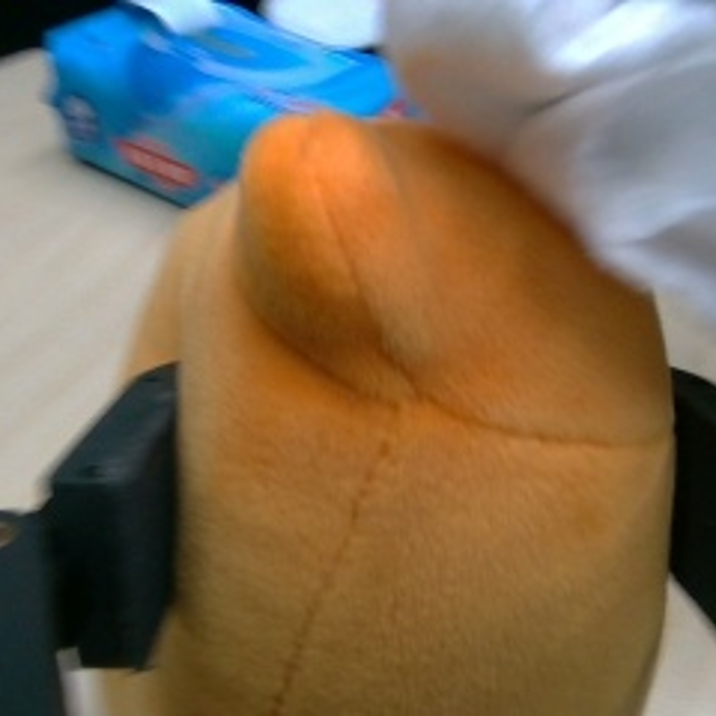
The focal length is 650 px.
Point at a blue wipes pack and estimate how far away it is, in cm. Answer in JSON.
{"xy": [207, 99], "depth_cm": 29.7}
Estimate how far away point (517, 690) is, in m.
0.070
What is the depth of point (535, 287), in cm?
7.1
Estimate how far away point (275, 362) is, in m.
0.072
